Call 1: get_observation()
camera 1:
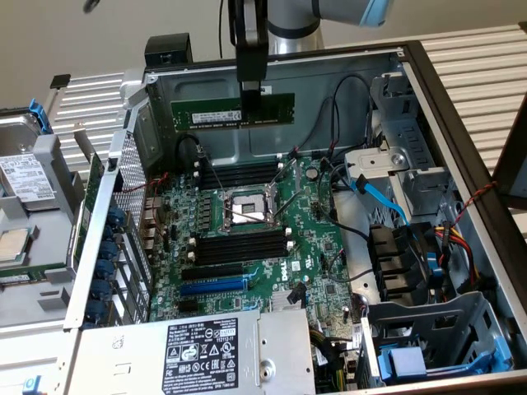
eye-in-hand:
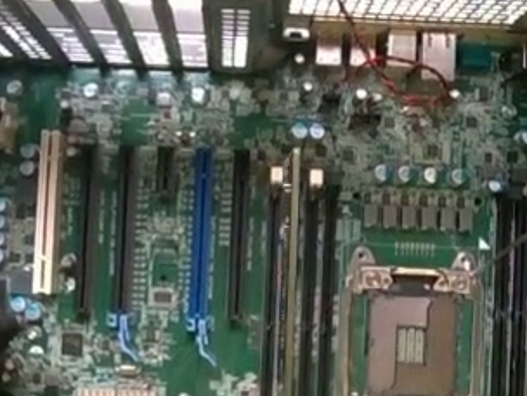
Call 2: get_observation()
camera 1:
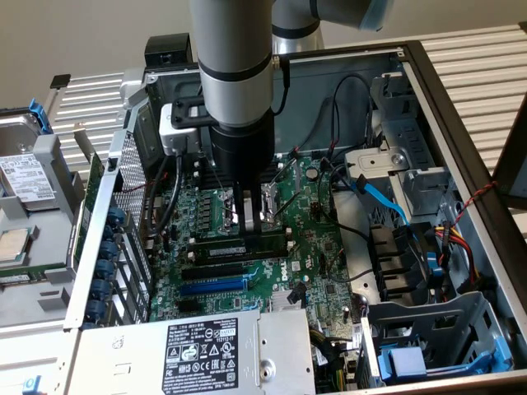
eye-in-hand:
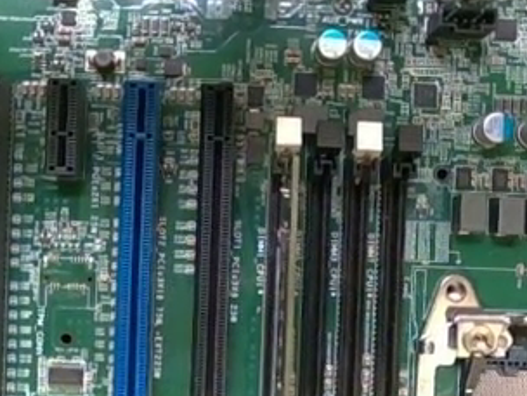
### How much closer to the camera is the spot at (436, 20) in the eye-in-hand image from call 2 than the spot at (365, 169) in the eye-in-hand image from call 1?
18.8 cm

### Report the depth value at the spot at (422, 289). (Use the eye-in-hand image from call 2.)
19.1 cm

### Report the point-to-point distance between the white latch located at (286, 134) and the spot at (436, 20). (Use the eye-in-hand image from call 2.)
5.5 cm

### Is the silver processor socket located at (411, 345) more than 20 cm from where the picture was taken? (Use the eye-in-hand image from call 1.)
yes

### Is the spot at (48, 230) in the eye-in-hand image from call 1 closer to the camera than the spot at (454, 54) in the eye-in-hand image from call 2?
no

